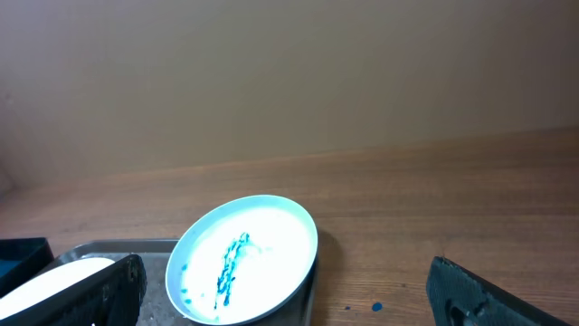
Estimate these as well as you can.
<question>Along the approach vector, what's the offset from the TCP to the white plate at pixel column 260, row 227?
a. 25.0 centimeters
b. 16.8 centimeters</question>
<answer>a.</answer>
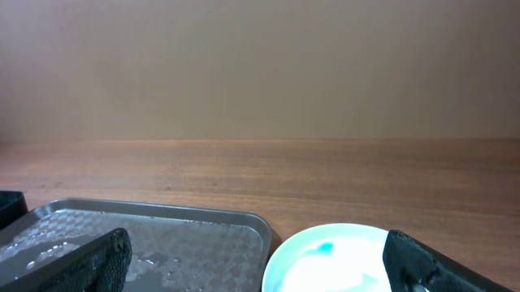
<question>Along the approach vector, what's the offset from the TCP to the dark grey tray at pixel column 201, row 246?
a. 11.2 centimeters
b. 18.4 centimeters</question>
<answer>b.</answer>
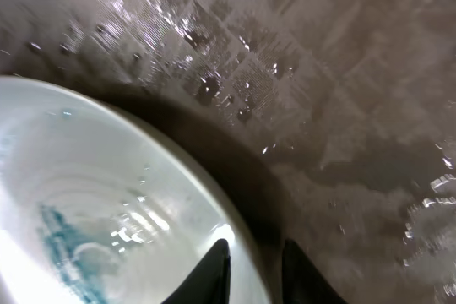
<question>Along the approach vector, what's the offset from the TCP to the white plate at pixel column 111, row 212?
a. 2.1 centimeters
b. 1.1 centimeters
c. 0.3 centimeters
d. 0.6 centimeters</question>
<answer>a.</answer>
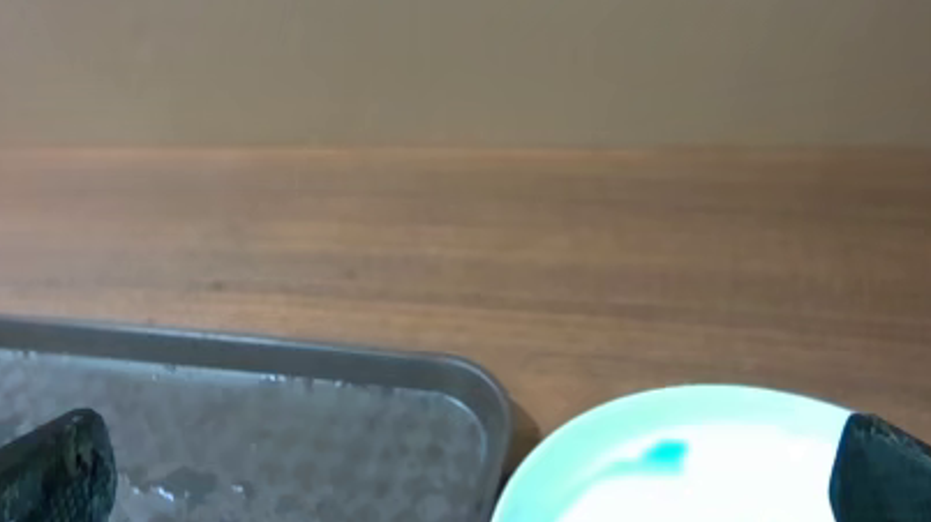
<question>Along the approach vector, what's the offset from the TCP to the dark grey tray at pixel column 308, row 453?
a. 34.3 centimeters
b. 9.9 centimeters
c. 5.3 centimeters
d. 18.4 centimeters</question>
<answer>d.</answer>
